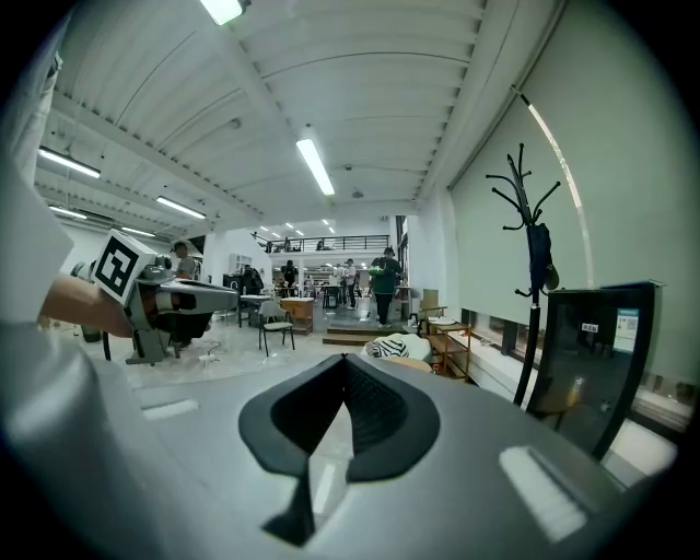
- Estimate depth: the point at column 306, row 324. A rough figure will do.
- 337 cm
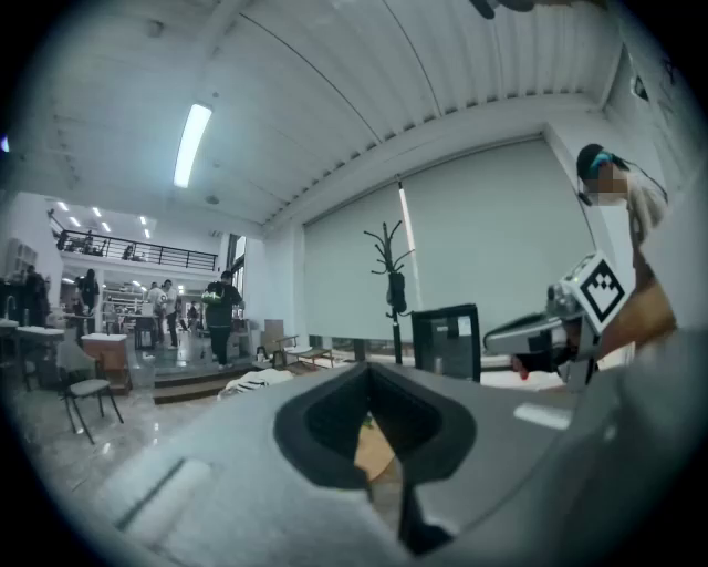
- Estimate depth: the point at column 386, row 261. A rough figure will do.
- 119 cm
